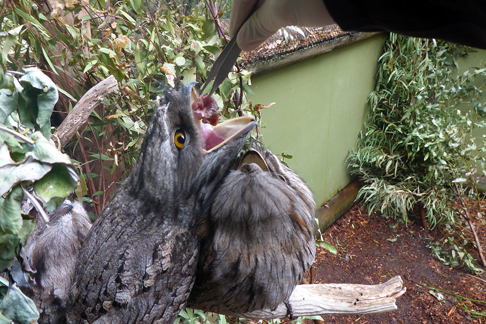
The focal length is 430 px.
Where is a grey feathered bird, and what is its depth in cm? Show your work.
Pixel: (255, 238)
Edge pixels: (229, 312), (281, 163)
Span in pixels = √((281 - 229)² + (312 - 163)²) = 158 px
Actual span ≈ 22.2 cm
Depth = focal length × actual span / span in pixels = 430 × 22.2 / 158 = 60.4 cm
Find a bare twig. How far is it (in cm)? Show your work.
Pixel: (85, 108)
Edge pixels: (59, 141), (113, 76)
Span in pixels = √((113 - 59)² + (141 - 76)²) = 85 px
Actual span ≈ 13.2 cm
Depth = focal length × actual span / span in pixels = 430 × 13.2 / 85 = 66.8 cm
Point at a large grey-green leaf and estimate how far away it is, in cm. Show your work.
Pixel: (39, 97)
Edge pixels: (33, 67), (46, 137)
Span in pixels = √((46 - 33)² + (137 - 67)²) = 71 px
Actual span ≈ 7.8 cm
Depth = focal length × actual span / span in pixels = 430 × 7.8 / 71 = 47.2 cm
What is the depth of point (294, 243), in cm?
63.4
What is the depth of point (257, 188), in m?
0.56
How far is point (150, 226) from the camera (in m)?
0.59
